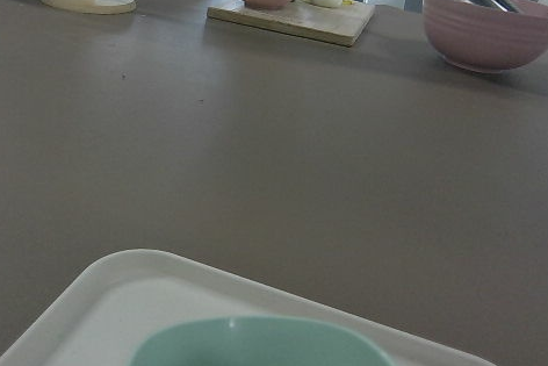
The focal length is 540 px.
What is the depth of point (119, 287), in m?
0.272
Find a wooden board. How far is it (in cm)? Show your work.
Location: (340, 26)
Edge pixels: (230, 21), (366, 24)
Apparent span = sqrt((366 - 230)^2 + (24 - 21)^2) = 136 px
True span ≈ 22.8 cm
Distance = focal length * true span / apparent span = 540 * 22.8 / 136 = 90.5 cm
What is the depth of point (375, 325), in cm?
25.8
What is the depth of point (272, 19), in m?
0.837
